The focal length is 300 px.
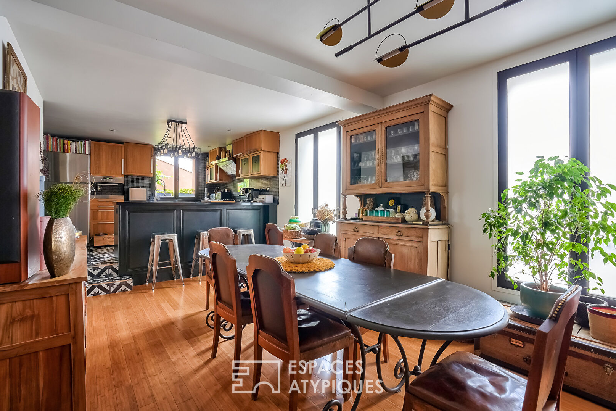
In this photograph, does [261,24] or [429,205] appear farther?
[429,205]

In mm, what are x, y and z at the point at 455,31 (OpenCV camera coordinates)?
(1245, -1467, 2519)

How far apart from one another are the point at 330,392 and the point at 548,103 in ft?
10.0

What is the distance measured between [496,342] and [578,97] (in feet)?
7.08

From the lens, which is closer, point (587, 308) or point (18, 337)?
point (18, 337)

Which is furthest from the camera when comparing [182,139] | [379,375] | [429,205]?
[182,139]

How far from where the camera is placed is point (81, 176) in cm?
621

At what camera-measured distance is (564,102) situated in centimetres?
262

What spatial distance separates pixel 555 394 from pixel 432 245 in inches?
76.7

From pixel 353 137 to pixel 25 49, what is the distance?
3513mm

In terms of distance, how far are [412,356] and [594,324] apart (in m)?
1.23

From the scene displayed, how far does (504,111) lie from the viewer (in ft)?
9.69

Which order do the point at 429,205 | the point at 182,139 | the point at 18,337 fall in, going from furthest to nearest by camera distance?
the point at 182,139 > the point at 429,205 > the point at 18,337

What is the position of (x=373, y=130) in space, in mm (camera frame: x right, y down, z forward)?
(812, -920, 3674)

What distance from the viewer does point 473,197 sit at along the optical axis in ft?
10.4

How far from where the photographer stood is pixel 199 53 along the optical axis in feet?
8.33

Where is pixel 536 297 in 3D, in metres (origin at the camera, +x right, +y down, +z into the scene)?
(1.69, 0.68, 2.21)

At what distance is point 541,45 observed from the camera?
273 cm

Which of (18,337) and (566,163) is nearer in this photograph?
(18,337)

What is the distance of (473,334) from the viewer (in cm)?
117

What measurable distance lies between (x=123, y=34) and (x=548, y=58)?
11.8 feet

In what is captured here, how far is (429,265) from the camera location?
3038 mm

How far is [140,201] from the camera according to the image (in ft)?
14.8
